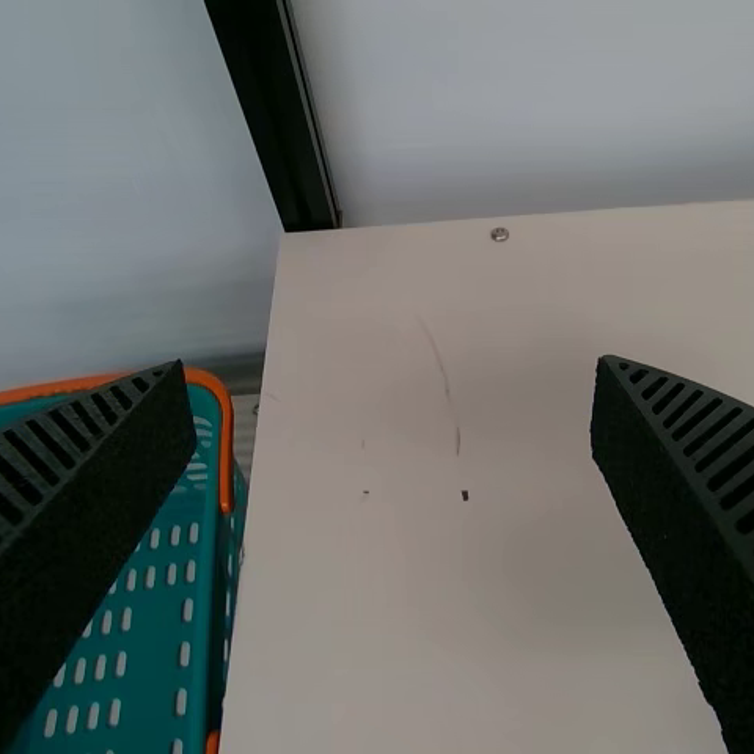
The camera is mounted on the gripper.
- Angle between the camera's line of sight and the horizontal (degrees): 58
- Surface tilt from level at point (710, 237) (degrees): 0
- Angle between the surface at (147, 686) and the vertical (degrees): 88
